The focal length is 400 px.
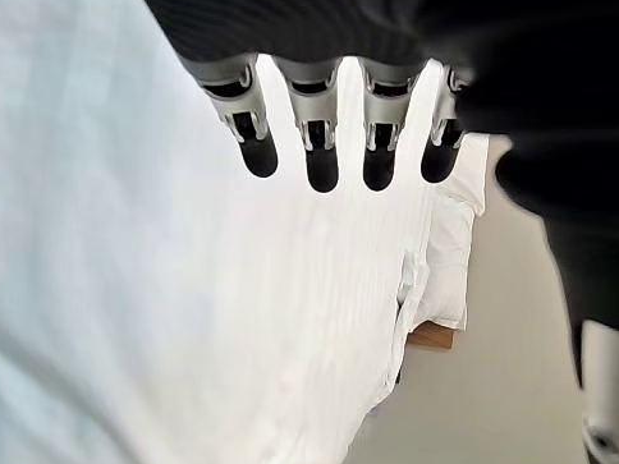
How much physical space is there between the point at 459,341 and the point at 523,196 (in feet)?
5.57

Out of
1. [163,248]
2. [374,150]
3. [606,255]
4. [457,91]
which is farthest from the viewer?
[163,248]

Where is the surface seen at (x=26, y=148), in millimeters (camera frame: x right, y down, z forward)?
(-122, -35, 188)

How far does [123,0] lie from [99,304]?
0.477 ft

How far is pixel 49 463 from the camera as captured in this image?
201 mm

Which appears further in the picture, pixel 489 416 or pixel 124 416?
pixel 489 416

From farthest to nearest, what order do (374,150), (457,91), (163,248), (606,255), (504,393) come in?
(504,393)
(163,248)
(374,150)
(457,91)
(606,255)

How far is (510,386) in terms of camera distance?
1.56 meters

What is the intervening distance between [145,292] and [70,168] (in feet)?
0.24

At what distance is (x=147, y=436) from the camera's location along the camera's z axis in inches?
9.44

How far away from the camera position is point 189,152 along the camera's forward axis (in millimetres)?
242

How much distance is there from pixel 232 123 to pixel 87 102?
0.09 metres

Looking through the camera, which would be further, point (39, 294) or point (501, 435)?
point (501, 435)

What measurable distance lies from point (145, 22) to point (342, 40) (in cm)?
16.5

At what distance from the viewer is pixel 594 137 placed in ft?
0.17

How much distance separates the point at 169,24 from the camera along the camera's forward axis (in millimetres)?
85

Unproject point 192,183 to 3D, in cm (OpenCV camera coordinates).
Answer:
(-6.9, -2.8, 24.7)

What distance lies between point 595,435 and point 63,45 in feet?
0.76

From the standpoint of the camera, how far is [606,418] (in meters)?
0.07

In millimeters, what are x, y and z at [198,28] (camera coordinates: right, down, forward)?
(-21, -40, 84)

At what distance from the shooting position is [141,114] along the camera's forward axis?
21.5cm

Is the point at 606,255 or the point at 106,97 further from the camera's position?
the point at 106,97

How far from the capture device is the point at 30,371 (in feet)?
0.64
